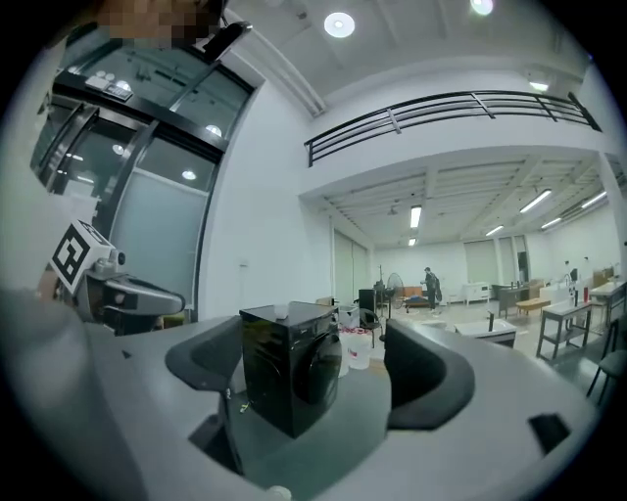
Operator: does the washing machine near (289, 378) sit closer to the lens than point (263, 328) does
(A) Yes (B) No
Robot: (A) Yes
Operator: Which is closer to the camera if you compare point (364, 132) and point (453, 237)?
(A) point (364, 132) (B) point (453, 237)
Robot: (A) point (364, 132)
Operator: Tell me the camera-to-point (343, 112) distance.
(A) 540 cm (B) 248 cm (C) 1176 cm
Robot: (B) 248 cm
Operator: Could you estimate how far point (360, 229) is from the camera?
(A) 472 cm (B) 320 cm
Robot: (A) 472 cm
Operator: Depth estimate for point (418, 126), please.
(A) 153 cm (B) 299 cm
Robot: (A) 153 cm
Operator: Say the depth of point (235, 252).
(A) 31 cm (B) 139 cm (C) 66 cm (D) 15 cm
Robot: (B) 139 cm
